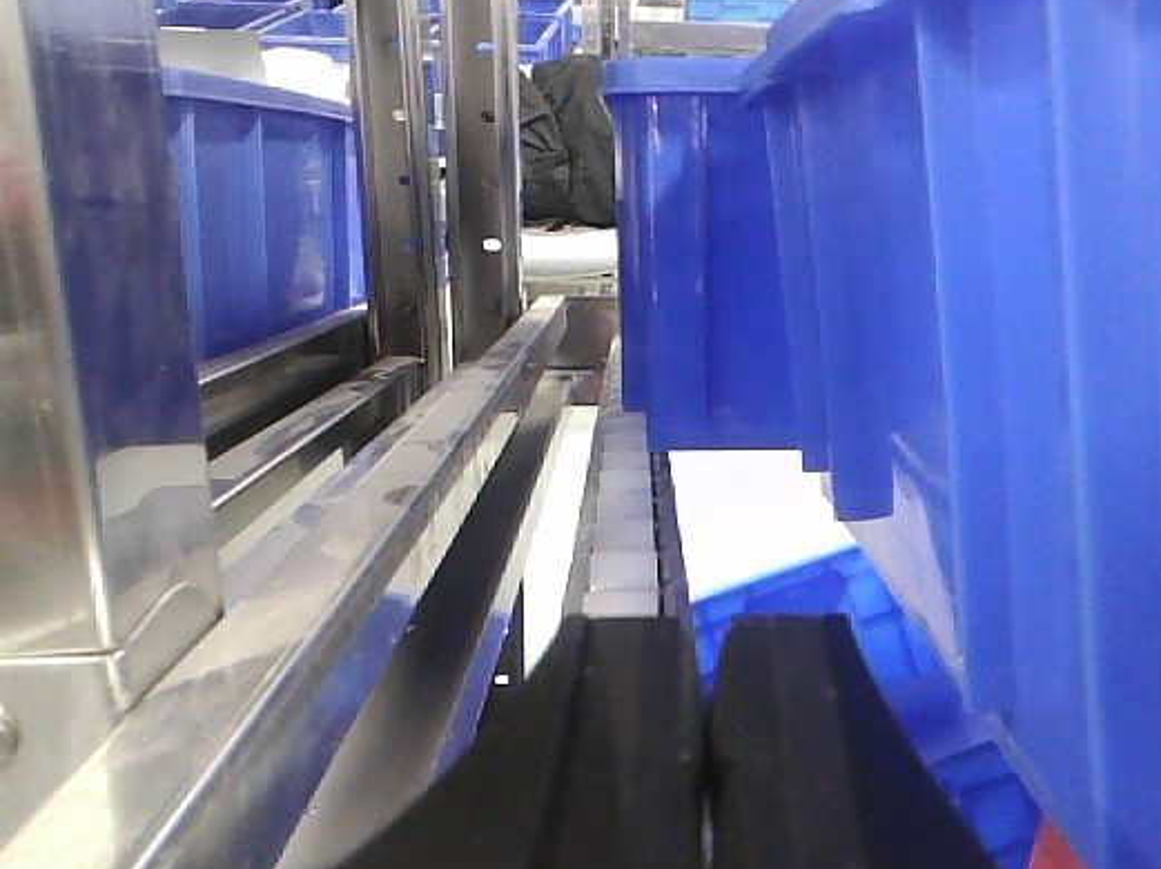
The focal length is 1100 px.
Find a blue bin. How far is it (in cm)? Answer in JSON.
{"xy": [700, 281], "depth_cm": 49.8}
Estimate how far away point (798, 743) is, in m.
0.09
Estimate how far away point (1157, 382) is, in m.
0.16
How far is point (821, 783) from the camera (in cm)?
8.4
